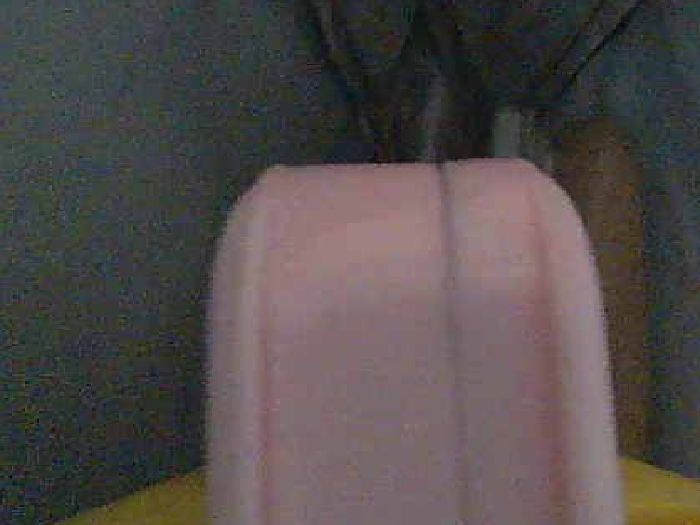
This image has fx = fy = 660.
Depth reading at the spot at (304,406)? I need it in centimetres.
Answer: 5.6 centimeters.
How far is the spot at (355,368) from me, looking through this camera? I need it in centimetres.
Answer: 5.7 centimeters.
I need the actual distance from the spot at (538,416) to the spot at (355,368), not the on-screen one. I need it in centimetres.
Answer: 1.6 centimeters.
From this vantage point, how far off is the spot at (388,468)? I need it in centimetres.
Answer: 5.5 centimeters.
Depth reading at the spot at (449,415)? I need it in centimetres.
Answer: 5.6 centimeters.
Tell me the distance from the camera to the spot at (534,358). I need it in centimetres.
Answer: 5.6 centimeters.
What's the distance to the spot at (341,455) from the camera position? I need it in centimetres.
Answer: 5.5 centimeters.
